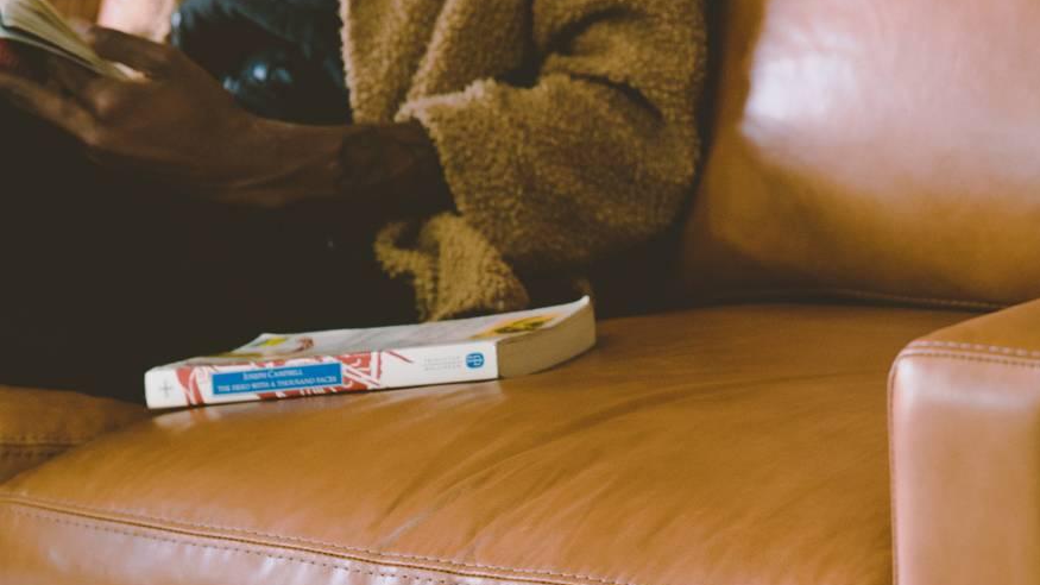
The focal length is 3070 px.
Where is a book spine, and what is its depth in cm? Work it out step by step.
Position in the image: (319, 376)
Edges: (145, 390), (497, 358)
Apparent span = √((497 − 145)² + (390 − 358)²) = 353 px
True span ≈ 22.0 cm
Distance = focal length × true span ÷ apparent span = 3070 × 22.0 ÷ 353 = 191.3 cm
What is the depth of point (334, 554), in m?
1.70
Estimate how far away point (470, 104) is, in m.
2.09
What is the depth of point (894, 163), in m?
1.98
